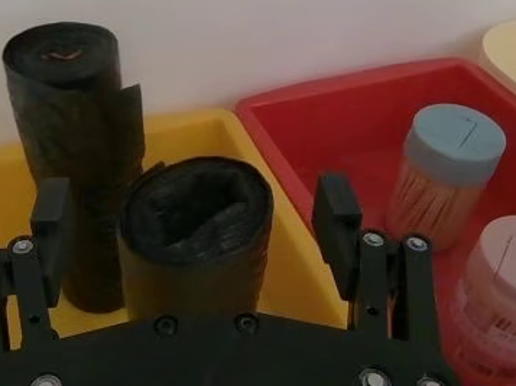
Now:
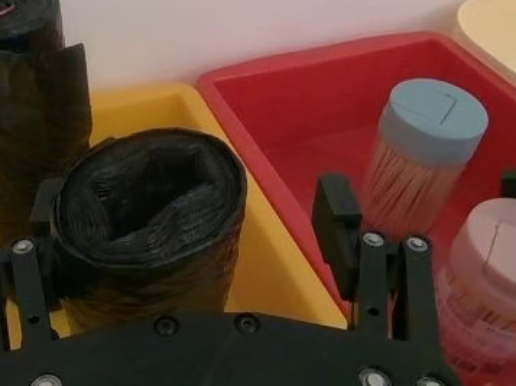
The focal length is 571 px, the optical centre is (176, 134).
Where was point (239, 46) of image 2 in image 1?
[274, 74]
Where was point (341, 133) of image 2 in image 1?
[372, 153]
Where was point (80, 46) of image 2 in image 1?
[136, 87]
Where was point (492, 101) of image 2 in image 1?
[511, 125]
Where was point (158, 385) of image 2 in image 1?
on the gripper
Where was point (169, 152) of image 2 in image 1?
[212, 177]
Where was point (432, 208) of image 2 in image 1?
[455, 224]
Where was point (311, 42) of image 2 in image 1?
[342, 69]
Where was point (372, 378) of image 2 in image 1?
on the gripper
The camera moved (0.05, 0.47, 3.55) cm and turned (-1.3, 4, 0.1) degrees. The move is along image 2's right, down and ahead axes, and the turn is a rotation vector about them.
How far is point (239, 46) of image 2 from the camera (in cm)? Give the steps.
In image 1: (274, 74)
Lens distortion: small
Without the rotation = (274, 74) rotated by (1.3, -4, -0.1) degrees = (233, 61)
Shift in y = 61 − 46 = 15 px
Pixels from centre = 61 − 134 = -73 px
Depth = (focal length × move down − pixels from centre × move ahead) ÷ shift = (571 × 0.47 − (-73) × 3.55) ÷ 15 = (268.37 − (-259.15)) ÷ 15 = 527.52 ÷ 15 = 35.2 cm
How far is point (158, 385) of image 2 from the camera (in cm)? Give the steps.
In image 1: it moves with the camera, so can't triangulate
Estimated depth ≈ 10.1 cm
